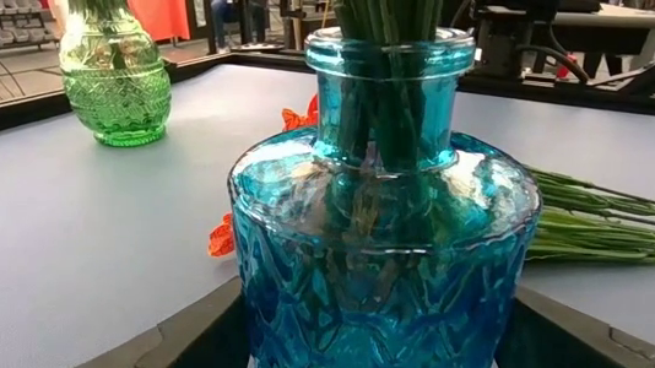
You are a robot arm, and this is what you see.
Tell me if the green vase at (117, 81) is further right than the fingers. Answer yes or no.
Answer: no
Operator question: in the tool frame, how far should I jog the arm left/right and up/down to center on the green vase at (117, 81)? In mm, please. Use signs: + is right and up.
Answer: [-169, 55]
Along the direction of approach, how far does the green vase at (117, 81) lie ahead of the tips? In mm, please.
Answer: 207
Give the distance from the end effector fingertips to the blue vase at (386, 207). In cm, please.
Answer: 4.3
